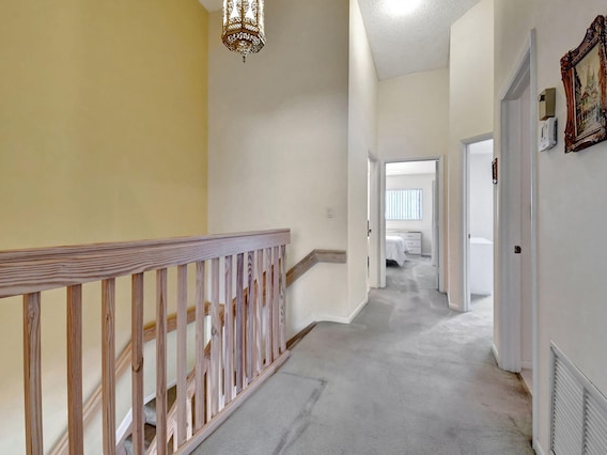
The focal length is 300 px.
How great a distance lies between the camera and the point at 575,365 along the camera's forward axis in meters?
0.98

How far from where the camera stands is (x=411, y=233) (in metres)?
8.28

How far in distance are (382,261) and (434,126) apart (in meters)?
2.06

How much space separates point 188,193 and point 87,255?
2434 millimetres

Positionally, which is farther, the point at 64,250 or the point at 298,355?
the point at 298,355

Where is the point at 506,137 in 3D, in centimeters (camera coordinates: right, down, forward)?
(136, -60, 199)

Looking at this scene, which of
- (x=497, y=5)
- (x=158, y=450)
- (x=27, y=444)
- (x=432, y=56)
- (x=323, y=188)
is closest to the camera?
(x=27, y=444)

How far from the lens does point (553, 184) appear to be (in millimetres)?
1171

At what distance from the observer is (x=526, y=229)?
1.98 m

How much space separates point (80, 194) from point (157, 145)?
86cm

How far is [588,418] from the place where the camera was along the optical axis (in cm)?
90

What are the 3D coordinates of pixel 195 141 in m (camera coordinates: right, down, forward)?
(-1.18, -0.94, 3.36)

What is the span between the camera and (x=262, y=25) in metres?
2.05

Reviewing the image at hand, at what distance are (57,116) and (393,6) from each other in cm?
324

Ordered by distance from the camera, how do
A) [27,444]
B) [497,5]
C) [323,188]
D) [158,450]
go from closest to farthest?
[27,444]
[158,450]
[497,5]
[323,188]

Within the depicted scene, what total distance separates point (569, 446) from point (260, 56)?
3732 millimetres

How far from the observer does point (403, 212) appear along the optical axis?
8.68 meters

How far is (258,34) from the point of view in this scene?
2.04 meters

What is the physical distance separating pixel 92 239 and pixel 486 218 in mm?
5562

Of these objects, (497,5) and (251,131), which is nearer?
(497,5)

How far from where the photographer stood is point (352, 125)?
306 centimetres

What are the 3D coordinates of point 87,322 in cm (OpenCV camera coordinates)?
(-164, 72, 236)

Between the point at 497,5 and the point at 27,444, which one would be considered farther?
the point at 497,5
